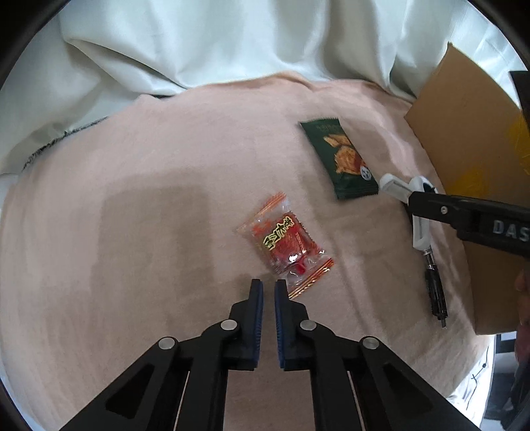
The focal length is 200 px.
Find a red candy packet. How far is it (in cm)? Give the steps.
Pixel: (293, 255)
Endpoints: (259, 211), (315, 281)
Size in pixels = √((315 - 259)² + (281 - 211)²) = 90 px
Actual size ≈ 6.8 cm
Depth = focal length × actual size / size in pixels = 200 × 6.8 / 90 = 15.1 cm
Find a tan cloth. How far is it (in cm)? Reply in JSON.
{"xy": [122, 250], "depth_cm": 14.0}
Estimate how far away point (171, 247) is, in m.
0.145
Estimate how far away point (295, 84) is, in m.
0.236
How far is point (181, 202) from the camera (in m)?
0.160
